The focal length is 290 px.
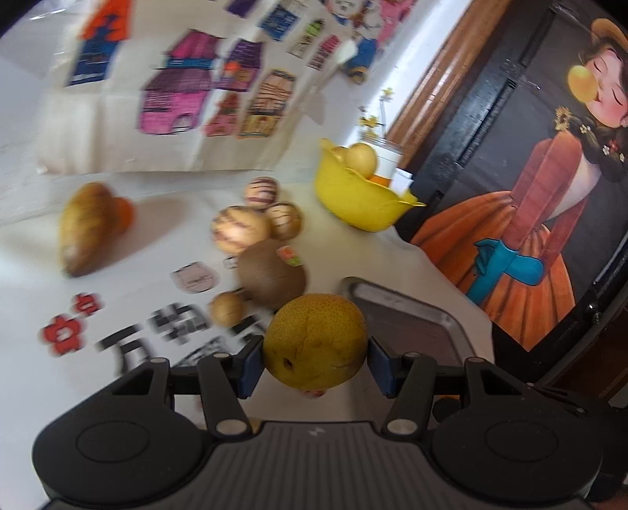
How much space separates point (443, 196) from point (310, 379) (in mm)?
772

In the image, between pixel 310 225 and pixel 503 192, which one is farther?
pixel 503 192

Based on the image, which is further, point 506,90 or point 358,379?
point 506,90

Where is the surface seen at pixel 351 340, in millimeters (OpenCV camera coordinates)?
(16, 30, 124)

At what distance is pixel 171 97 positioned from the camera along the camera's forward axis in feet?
0.697

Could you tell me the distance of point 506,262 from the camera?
734mm

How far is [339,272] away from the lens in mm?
362

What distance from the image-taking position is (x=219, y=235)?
253 mm

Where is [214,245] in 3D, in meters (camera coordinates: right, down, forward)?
(-0.101, -0.026, 0.276)

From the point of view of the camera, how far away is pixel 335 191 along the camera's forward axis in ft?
1.519

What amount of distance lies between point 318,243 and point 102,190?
280mm

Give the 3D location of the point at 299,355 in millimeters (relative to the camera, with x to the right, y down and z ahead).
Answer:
(-7, 35, 120)

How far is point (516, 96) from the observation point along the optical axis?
0.554 metres

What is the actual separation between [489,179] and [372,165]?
0.487 meters

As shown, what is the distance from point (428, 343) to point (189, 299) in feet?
0.892

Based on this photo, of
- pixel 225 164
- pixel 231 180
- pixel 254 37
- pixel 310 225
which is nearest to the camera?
pixel 254 37

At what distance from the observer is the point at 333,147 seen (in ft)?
1.657

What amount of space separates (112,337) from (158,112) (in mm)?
202

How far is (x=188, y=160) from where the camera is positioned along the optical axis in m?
0.280

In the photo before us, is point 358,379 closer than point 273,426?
No

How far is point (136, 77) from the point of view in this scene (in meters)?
0.167

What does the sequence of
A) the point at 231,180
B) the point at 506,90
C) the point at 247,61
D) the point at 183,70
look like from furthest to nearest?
the point at 506,90 → the point at 231,180 → the point at 247,61 → the point at 183,70

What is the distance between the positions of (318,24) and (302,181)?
12.63 inches
